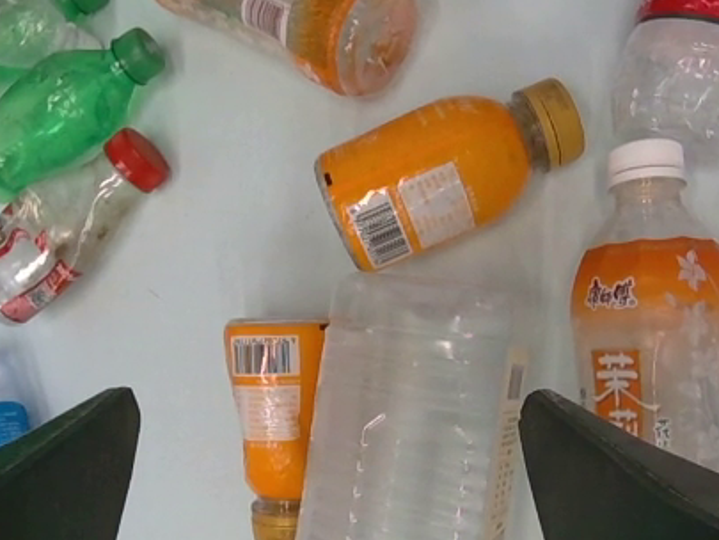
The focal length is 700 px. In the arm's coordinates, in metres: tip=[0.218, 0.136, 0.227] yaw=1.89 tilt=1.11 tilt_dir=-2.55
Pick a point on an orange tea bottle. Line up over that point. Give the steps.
Orange tea bottle: pixel (338, 13)
Spot straight below the gripper: (508, 419)
Offset right in the picture ~ -0.069 m
Offset up in the picture ~ 0.192 m
Picture right, in the arm's axes = (cos(yaw), sin(yaw)) = (cos(1.89), sin(1.89)) = (-0.314, 0.949)
Picture up, in the arm's axes = (-sin(yaw), cos(yaw)) = (-0.949, -0.314)
Move = offset right * picture right + offset up * picture up = -0.069 * (-0.314, 0.949) + 0.192 * (-0.949, -0.314) = (-0.161, -0.126) m
New position = tip + move = (0.218, 0.136) + (-0.161, -0.126) = (0.057, 0.010) m
Length of the move = sqrt((-0.161)**2 + (-0.126)**2) = 0.204 m
Lined up already (within 0.02 m)? 0.204 >= 0.02, so no
